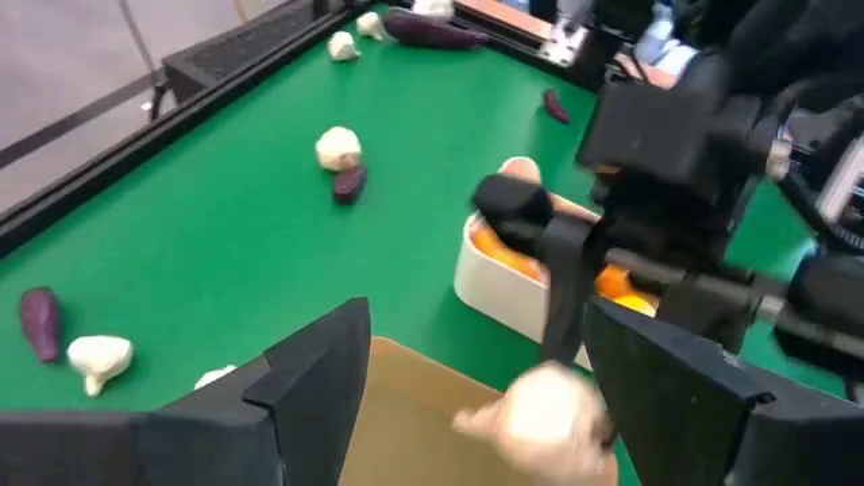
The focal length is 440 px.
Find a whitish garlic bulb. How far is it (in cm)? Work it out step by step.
Location: (338, 146)
Edge pixels: (317, 157), (358, 141)
Span in pixels = √((358 − 317)² + (157 − 141)²) = 44 px
True span ≈ 4.6 cm
Distance = focal length × true span / span in pixels = 440 × 4.6 / 44 = 46.0 cm
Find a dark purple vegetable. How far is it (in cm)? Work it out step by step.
Location: (41, 305)
Edge pixels: (37, 287), (44, 360)
Span in pixels = √((44 − 37)² + (360 − 287)²) = 73 px
True span ≈ 5.4 cm
Distance = focal length × true span / span in pixels = 440 × 5.4 / 73 = 32.5 cm
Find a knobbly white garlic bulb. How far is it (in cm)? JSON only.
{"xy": [100, 353], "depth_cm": 29.4}
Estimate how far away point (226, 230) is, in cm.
40.3
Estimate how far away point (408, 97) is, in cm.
58.4
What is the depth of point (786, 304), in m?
0.16
